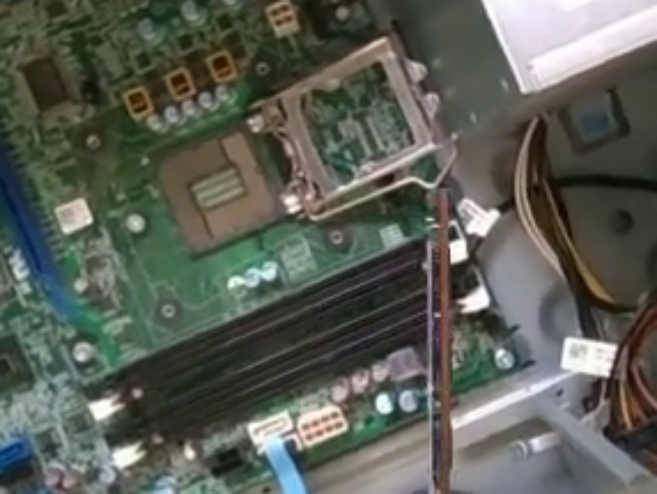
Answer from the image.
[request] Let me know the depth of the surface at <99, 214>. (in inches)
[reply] I'd estimate 15 in.
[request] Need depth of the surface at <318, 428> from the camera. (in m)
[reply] That's 0.36 m.
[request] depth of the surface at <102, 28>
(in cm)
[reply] 38 cm, roughly.
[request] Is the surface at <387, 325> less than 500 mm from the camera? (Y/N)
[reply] Y
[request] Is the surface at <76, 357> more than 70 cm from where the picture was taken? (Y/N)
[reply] N
